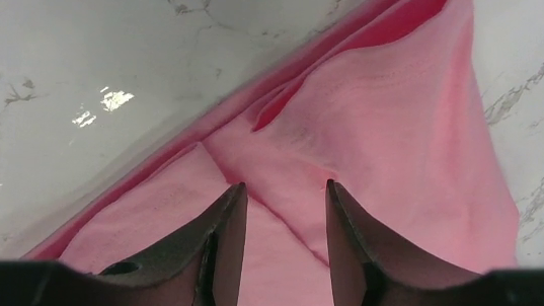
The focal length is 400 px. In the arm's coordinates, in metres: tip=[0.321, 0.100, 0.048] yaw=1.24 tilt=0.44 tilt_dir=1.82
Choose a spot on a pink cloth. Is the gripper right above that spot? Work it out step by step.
Pink cloth: pixel (374, 109)
Where the gripper would land: (256, 141)
Error right in the picture ≈ 0.055 m
Error up in the picture ≈ 0.007 m
Picture right, in the arm's axes = (cos(yaw), sin(yaw)) = (cos(1.24), sin(1.24)) = (0.325, 0.946)
Picture up, in the arm's axes = (-sin(yaw), cos(yaw)) = (-0.946, 0.325)
Move = error right × picture right + error up × picture up = 0.055 × (0.325, 0.946) + 0.007 × (-0.946, 0.325) = (0.011, 0.054) m
Target = tip + move = (0.321, 0.100) + (0.011, 0.054) = (0.332, 0.154) m
Distance to move = √(0.011² + 0.054²) = 0.055 m
Lined up (within 0.02 m)? 0.055 ≥ 0.02, so no
